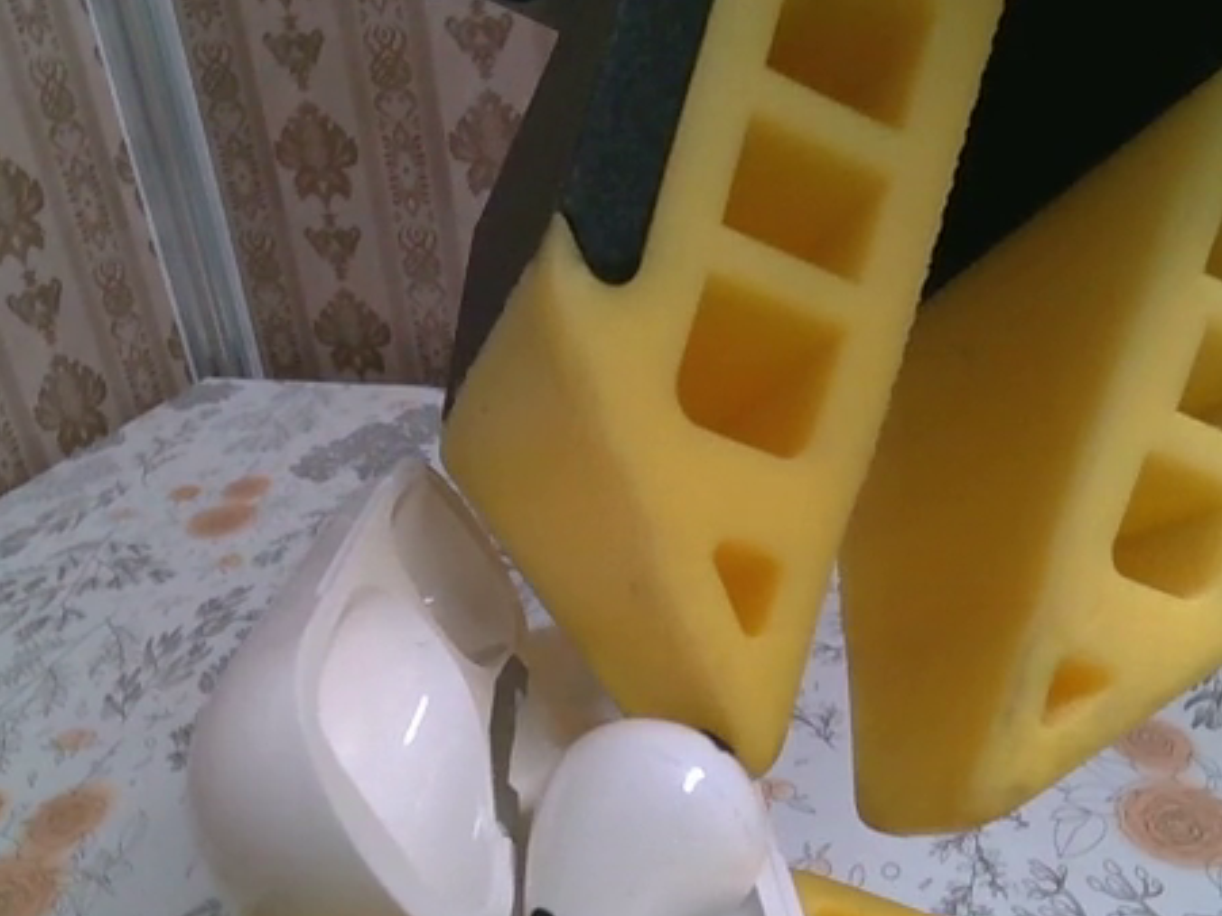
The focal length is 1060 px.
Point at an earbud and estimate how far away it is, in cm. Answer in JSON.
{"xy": [648, 836], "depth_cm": 6.3}
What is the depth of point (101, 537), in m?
0.597
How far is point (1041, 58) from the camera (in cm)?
10.2
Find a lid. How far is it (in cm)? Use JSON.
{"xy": [342, 803], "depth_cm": 5.4}
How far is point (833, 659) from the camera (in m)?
0.440
